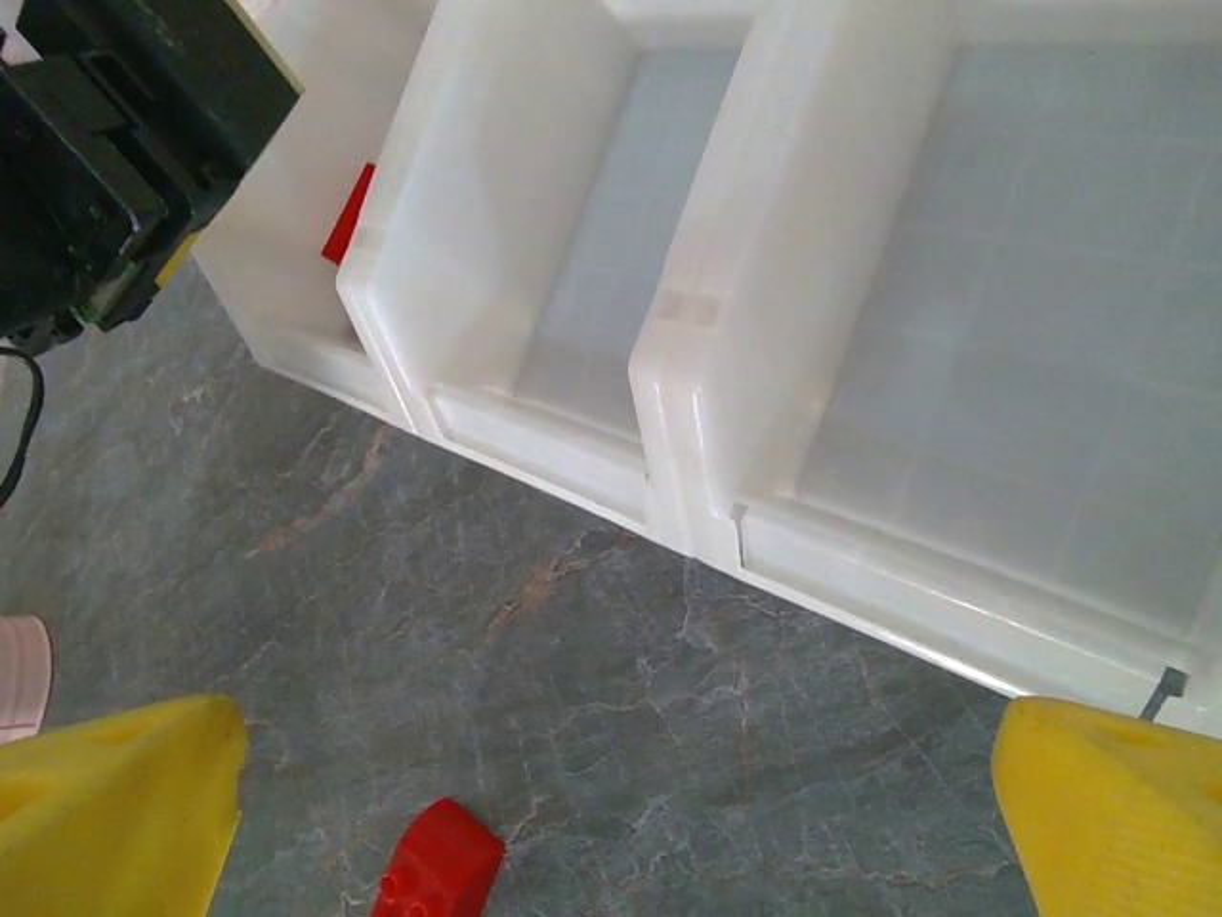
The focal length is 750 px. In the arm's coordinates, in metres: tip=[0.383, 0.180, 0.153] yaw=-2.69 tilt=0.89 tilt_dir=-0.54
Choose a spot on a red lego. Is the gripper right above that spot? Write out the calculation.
Red lego: pixel (447, 858)
Spot straight below the gripper: (896, 685)
Error right in the picture ≈ -0.150 m
Error up in the picture ≈ -0.061 m
Picture right, in the arm's axes = (cos(yaw), sin(yaw)) = (cos(-2.69), sin(-2.69)) = (-0.900, -0.436)
Picture up, in the arm's axes = (-sin(yaw), cos(yaw)) = (0.436, -0.900)
Move = error right · picture right + error up · picture up = -0.150 · (-0.900, -0.436) + (-0.061) · (0.436, -0.900) = (0.108, 0.120) m
Goal = tip + move = (0.383, 0.180) + (0.108, 0.120) = (0.491, 0.300) m
Distance to move = √(0.108² + 0.120²) = 0.161 m
Lined up (within 0.02 m)? 0.161 ≥ 0.02, so no
